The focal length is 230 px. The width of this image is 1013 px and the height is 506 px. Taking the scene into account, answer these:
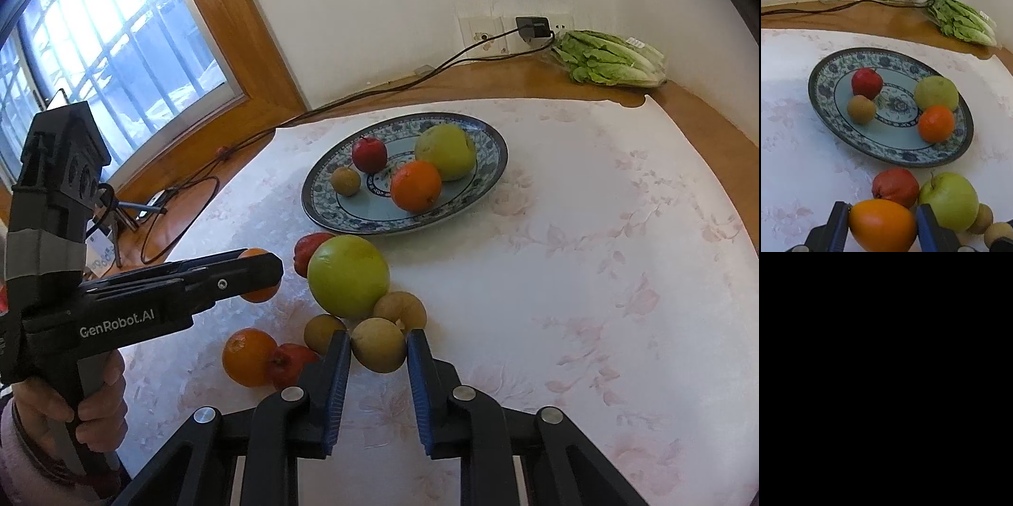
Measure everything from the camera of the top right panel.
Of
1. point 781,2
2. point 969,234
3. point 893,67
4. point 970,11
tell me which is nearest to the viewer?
point 969,234

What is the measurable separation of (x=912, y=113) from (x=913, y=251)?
0.140 meters

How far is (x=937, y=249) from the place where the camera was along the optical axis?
7.8 centimetres

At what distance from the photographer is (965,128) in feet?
0.762

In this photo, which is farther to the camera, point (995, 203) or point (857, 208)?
point (995, 203)

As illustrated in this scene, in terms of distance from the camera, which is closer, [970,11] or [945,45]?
[945,45]

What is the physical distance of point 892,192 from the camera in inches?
5.67

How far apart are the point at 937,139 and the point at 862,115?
0.070 m

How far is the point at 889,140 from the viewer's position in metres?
0.202

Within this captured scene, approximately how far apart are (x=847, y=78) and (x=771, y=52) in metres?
0.114

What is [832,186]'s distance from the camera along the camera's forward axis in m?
0.159

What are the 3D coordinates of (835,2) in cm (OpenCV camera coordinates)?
(-11.3, -28.5, 45.3)

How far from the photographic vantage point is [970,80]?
351 mm

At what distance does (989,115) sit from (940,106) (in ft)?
0.442

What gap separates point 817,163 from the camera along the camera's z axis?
168 mm

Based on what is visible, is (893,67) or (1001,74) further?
(1001,74)

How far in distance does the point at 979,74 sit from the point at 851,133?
293mm

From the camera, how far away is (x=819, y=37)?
1.040 ft

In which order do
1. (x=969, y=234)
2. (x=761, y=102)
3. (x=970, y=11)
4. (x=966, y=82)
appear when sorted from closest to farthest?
(x=969, y=234), (x=761, y=102), (x=966, y=82), (x=970, y=11)

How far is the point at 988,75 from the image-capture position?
0.392m

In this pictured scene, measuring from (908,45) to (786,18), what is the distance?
0.226 meters

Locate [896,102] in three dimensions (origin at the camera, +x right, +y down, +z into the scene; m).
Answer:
(0.010, -0.026, 0.242)

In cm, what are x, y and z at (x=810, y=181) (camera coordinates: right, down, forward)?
(-5.7, 4.0, 15.6)
